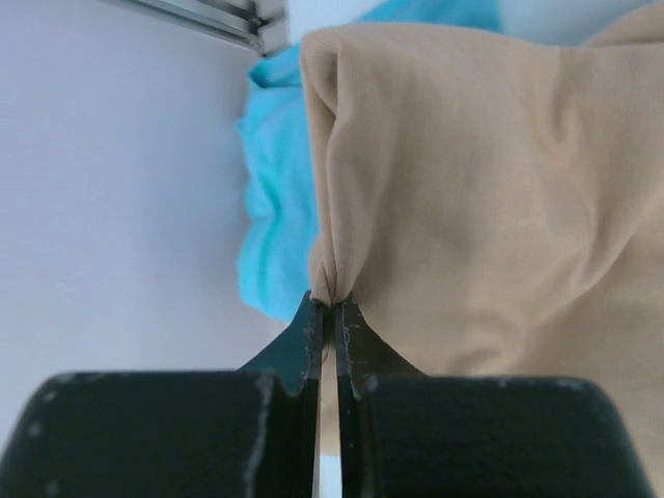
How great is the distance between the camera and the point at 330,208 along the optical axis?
135mm

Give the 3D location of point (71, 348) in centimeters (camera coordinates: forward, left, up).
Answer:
(25.2, 16.6, -6.8)

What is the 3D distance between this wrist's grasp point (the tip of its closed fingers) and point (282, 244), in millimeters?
158

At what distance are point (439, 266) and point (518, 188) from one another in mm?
46

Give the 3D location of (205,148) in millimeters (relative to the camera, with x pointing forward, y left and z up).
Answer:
(335, 105, 78)

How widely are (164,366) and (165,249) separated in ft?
0.293

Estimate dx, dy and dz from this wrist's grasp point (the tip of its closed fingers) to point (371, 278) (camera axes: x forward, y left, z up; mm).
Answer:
(7, -17, 4)

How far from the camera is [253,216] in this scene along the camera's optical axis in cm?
33.1

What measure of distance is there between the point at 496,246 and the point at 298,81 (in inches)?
7.49

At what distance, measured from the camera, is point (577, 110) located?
16.7cm

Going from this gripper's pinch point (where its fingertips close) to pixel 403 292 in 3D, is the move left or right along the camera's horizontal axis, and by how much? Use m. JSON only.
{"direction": "right", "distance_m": 0.031}

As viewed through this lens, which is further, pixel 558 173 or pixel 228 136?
pixel 228 136

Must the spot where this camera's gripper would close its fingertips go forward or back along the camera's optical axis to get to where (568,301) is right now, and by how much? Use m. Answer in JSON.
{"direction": "forward", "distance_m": 0.029}

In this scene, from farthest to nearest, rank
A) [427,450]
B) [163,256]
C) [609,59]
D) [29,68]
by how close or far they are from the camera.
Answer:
[163,256] > [29,68] > [609,59] > [427,450]

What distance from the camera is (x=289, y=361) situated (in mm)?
82

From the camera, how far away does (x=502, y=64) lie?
0.553 ft

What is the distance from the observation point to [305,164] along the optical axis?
0.278m

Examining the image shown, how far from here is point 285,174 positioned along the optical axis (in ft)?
0.964

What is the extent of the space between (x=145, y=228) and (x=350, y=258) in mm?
209

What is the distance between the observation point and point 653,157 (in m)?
0.157

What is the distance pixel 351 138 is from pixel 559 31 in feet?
0.461

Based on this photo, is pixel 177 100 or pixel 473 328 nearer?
pixel 473 328

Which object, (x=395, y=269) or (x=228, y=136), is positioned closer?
(x=395, y=269)

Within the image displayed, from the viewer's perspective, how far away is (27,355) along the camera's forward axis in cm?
23.4

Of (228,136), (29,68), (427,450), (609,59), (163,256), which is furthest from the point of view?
(228,136)

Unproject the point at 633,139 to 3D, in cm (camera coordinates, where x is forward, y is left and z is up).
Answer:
(16.0, -12.2, 4.1)

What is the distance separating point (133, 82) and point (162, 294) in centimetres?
15.4
